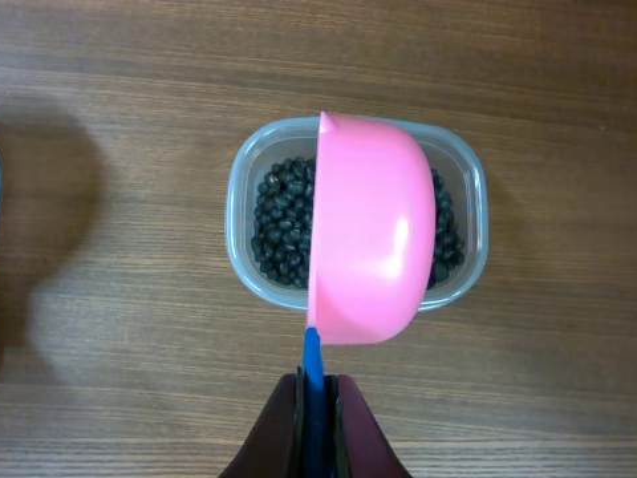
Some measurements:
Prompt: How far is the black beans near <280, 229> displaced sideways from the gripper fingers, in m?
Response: left by 0.026

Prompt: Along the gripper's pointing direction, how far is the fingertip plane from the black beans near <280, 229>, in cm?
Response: 19.0

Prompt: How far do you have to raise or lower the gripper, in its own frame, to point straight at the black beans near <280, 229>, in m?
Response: down by 0.042

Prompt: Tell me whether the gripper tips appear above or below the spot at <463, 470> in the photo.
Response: above

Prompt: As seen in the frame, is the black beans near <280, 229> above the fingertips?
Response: yes

